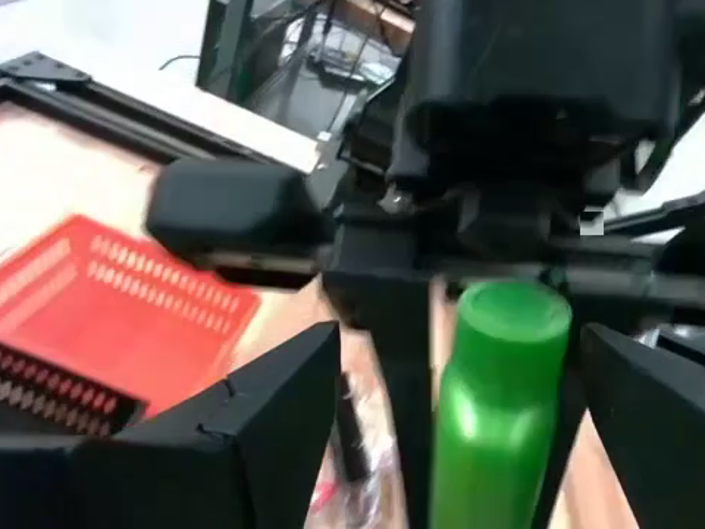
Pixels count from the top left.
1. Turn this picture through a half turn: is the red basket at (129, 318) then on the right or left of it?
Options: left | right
right
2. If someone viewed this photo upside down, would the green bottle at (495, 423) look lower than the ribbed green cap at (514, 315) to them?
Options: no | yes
no
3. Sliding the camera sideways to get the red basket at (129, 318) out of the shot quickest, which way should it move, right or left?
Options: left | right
right
